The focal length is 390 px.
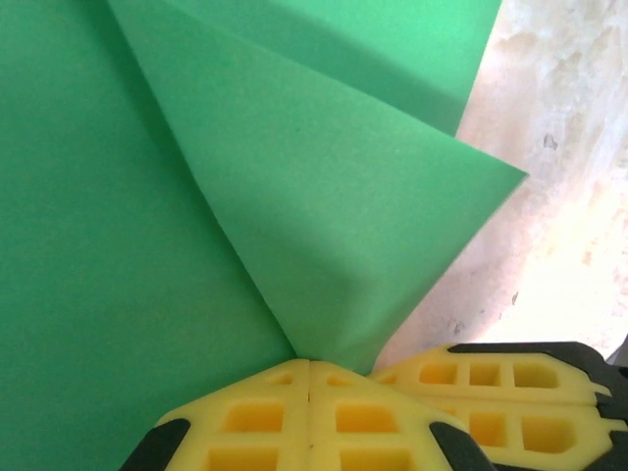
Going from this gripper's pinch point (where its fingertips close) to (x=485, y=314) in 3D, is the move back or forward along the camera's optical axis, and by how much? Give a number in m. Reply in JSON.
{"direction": "forward", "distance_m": 0.066}

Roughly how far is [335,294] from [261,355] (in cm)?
2.3

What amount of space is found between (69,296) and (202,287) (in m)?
0.02

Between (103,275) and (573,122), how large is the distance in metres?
0.17

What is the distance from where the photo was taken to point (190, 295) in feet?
0.23

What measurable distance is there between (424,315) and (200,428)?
0.288 ft

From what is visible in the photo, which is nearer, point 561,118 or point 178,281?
point 178,281

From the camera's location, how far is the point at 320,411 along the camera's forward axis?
0.07m

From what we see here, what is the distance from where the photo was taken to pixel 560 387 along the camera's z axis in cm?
8.2

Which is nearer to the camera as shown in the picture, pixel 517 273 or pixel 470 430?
pixel 470 430

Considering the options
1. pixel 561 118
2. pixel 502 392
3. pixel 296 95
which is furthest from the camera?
pixel 561 118

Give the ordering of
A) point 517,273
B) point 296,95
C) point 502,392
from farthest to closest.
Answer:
point 517,273 > point 502,392 > point 296,95

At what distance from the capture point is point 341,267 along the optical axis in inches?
3.03

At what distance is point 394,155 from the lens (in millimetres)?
71

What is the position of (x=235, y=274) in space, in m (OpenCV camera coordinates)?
(-0.014, 0.007, 0.076)

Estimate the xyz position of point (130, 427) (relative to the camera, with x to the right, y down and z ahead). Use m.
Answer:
(-0.033, 0.036, 0.072)

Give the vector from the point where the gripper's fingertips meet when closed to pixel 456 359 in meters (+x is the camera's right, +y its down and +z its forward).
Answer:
(0.039, -0.002, 0.008)

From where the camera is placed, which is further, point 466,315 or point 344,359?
point 466,315

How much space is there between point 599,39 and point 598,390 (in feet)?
0.43

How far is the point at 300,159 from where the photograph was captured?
6.5 cm

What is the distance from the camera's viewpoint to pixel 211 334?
0.08 m

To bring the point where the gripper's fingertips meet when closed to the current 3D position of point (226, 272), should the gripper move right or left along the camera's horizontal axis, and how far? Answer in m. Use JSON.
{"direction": "left", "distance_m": 0.017}

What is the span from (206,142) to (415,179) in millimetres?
40

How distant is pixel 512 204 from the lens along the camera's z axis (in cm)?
14.2

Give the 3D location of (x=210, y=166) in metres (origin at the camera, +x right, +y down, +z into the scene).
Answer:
(-0.016, -0.012, 0.063)

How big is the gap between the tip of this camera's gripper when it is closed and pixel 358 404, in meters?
0.03

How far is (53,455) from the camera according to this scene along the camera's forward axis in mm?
65
